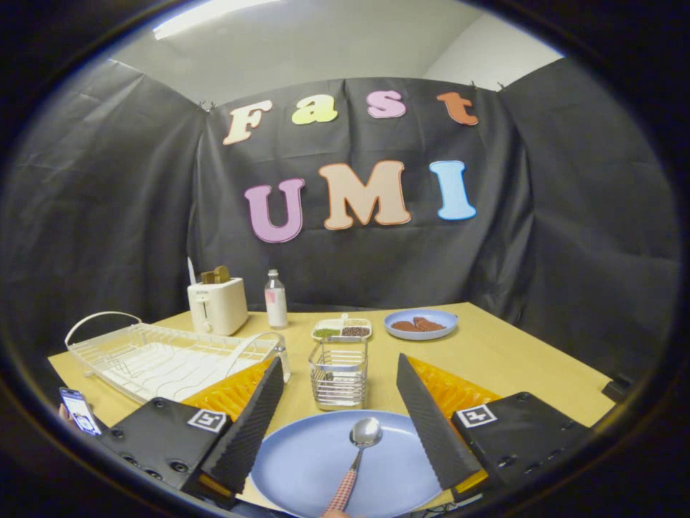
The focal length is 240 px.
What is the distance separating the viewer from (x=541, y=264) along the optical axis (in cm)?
76.3

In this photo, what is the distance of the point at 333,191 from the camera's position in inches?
38.34

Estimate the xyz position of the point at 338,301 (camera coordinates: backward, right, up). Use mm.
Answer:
(-1003, -29, -208)

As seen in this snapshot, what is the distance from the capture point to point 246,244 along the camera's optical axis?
3.378ft

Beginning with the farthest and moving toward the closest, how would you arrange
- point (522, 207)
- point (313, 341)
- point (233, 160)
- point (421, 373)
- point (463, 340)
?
point (233, 160) > point (522, 207) > point (313, 341) > point (463, 340) > point (421, 373)

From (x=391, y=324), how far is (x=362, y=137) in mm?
911

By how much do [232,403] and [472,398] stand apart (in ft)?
0.36

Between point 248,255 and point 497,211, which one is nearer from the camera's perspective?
point 497,211

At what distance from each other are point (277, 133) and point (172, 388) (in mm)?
1224

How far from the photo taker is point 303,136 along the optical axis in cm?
97.5

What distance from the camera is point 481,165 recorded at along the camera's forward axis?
855 millimetres

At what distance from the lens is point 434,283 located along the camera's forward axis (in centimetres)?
90.7

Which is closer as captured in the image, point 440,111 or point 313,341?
point 313,341

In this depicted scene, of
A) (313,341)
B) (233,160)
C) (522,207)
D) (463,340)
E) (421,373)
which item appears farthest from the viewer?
(233,160)

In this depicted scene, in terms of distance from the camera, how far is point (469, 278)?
875 mm

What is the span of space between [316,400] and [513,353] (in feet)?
1.38

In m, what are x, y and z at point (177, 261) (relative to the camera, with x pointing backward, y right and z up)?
(-0.941, -0.815, -0.004)

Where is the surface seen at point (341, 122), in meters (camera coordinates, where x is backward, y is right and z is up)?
(-0.948, -0.017, 0.749)

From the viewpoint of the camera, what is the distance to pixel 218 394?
8.2 centimetres

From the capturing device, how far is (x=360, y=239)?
971mm

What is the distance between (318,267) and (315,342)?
1.606 ft

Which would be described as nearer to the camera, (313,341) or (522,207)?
(313,341)

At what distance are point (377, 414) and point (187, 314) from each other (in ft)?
3.02
